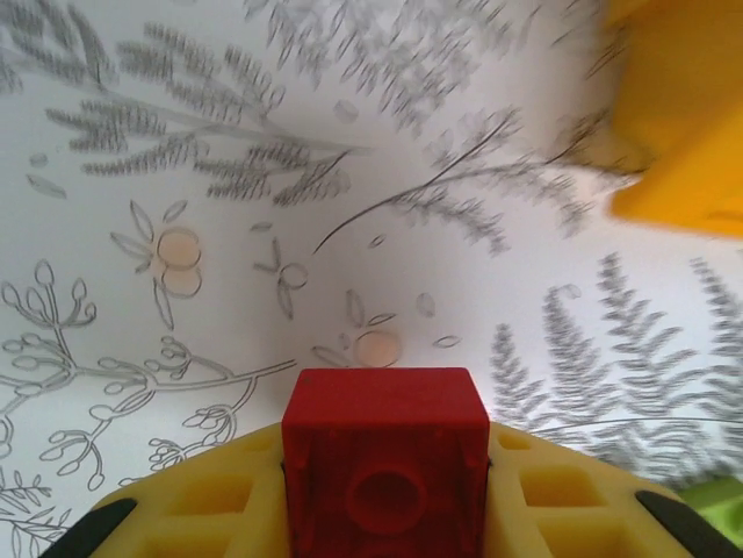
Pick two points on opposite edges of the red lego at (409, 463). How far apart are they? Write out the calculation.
Actual span ≈ 3.3 cm
Edges: (285, 463), (488, 463)
Apparent span = 488 - 285 = 203 px
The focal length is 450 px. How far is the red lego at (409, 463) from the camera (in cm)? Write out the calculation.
Distance from the camera = focal length · actual span / apparent span = 450 · 3.3 / 203 = 7.3 cm
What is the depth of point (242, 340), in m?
0.119
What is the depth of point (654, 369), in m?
0.137
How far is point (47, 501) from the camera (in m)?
0.118
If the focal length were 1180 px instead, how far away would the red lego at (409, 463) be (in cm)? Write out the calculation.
Distance from the camera = focal length · actual span / apparent span = 1180 · 3.3 / 203 = 19.2 cm
